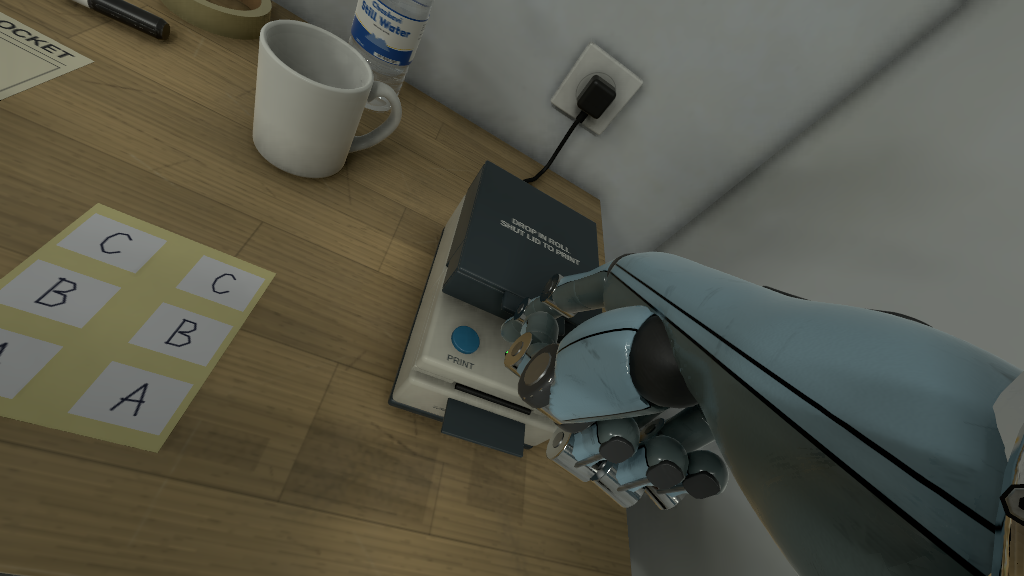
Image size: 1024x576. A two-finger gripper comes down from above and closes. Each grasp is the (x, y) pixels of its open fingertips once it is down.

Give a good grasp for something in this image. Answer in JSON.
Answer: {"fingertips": [[249, 64], [370, 111]]}

